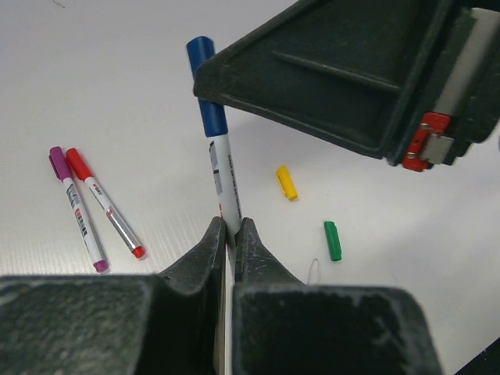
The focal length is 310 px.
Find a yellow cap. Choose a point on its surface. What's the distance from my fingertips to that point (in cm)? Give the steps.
Where the fingertips would meet: pixel (251, 228), depth ≈ 14.9 cm
Yellow cap: pixel (283, 177), depth ≈ 34.7 cm
Ahead = object depth − fingertip depth = 34.7 − 14.9 = 19.8 cm
Right of the fingertips ≈ 3.8 cm
Down from the fingertips ≈ -3.2 cm
Total distance = √(ahead² + right² + down²) = √(19.8² + 3.8² + (-3.2)²) = 20.4 cm
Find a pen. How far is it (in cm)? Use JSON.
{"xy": [73, 158], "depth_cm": 31.7}
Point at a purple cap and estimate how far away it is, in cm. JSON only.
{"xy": [56, 156], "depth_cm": 31.4}
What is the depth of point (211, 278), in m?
0.077
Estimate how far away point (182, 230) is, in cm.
30.7
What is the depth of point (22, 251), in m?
0.274
